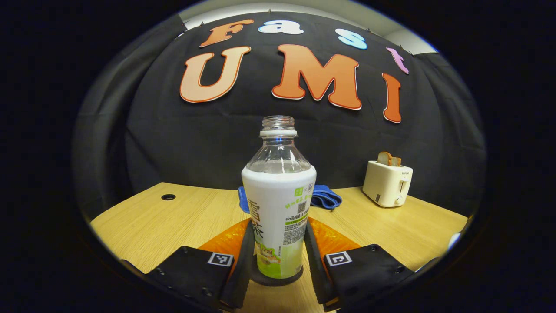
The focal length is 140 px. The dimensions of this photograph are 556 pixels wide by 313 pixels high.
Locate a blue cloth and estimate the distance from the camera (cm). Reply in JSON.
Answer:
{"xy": [325, 198], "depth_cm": 37.4}

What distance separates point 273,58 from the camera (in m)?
0.391

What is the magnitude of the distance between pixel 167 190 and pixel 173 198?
0.293ft

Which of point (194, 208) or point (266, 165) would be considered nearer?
point (266, 165)

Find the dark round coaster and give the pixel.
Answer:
(279, 281)

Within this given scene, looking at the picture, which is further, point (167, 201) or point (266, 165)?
point (167, 201)

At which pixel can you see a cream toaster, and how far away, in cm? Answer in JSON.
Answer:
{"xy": [388, 183], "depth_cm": 35.4}

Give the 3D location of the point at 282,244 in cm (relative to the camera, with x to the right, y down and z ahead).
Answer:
(0.4, 8.2, 9.8)

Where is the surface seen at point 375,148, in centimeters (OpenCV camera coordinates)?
(43.7, -5.2, 50.7)

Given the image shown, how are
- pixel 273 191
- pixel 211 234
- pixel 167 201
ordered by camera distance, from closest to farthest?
pixel 273 191, pixel 211 234, pixel 167 201

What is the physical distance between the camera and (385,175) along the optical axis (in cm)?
37.1

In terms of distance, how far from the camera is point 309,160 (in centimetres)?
49.8

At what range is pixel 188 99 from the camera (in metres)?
0.396

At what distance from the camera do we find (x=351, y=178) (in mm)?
535

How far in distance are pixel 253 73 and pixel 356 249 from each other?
55.0 cm

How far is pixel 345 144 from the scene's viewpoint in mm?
499

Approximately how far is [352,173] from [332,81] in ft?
1.419

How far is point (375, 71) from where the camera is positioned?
16.70 inches

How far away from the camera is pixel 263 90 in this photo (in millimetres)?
415

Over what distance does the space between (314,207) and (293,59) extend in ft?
1.944

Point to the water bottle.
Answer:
(279, 204)

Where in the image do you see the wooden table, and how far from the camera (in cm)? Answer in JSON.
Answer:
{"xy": [173, 217], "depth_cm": 25.1}
